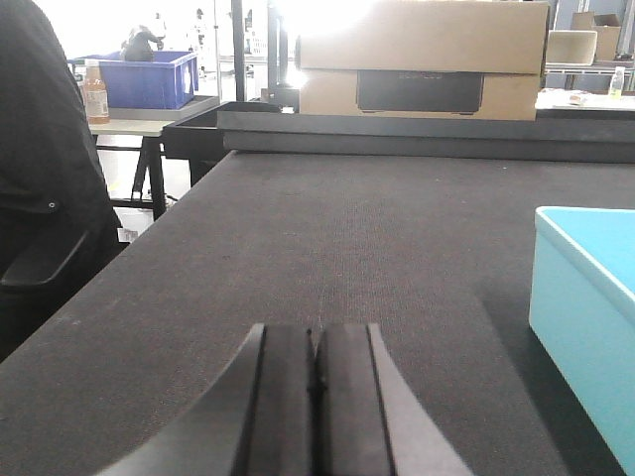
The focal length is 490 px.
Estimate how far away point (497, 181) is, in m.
0.810
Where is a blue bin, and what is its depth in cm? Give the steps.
Pixel: (164, 83)
Edges: (141, 61), (141, 108)
Apparent size = 108 − 61 = 47 px
Actual size ≈ 12.2 cm
Depth = focal length × actual size ÷ apparent size = 490 × 12.2 ÷ 47 = 127.2 cm
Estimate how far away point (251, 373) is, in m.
0.090
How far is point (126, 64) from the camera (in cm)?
129.2
